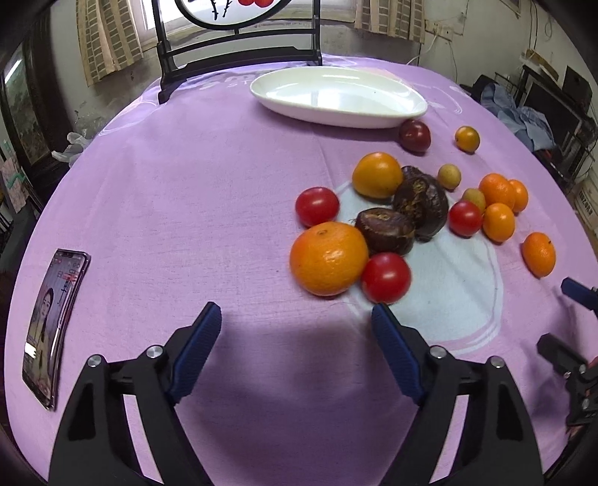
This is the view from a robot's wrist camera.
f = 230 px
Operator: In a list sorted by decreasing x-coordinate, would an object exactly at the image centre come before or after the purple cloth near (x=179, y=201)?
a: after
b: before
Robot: b
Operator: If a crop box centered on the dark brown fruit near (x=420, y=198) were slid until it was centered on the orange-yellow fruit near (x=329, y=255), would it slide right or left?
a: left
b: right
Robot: a
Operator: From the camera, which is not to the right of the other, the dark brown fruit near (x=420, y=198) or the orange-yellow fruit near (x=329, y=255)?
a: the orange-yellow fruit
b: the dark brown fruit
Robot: a
